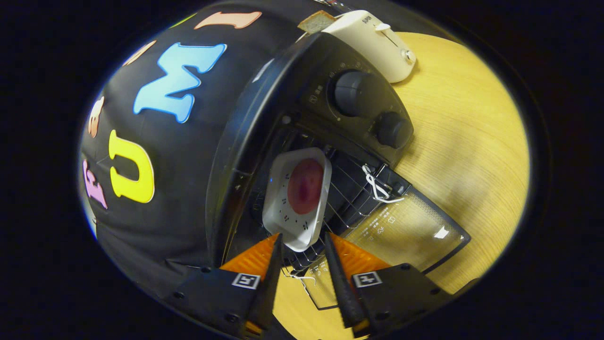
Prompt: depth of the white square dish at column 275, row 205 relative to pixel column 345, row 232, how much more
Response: Approximately 7.1 cm.

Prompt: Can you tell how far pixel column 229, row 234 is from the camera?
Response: It's roughly 11.0 cm from the lens.

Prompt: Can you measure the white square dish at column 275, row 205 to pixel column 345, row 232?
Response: Just about 12.8 cm.

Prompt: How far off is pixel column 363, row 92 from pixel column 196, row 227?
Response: Estimated: 74.3 cm.

